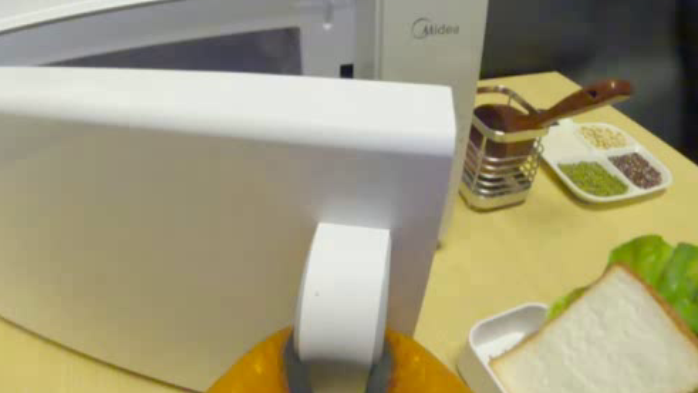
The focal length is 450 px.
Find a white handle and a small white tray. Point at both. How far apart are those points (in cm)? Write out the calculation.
White handle: at (343, 294), depth ≈ 11.9 cm
Small white tray: at (494, 332), depth ≈ 29.8 cm
Difference across the image ≈ 16.7 cm
Depth difference = 29.8 - 11.9 = 17.9 cm
Total distance = √(difference across the image² + depth difference²) = √(16.7² + 17.9²) = 24.5 cm
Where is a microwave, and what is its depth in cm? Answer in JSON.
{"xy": [306, 4], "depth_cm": 27.0}
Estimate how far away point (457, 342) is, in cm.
32.1
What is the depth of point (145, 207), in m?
0.152
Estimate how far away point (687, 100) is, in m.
0.770
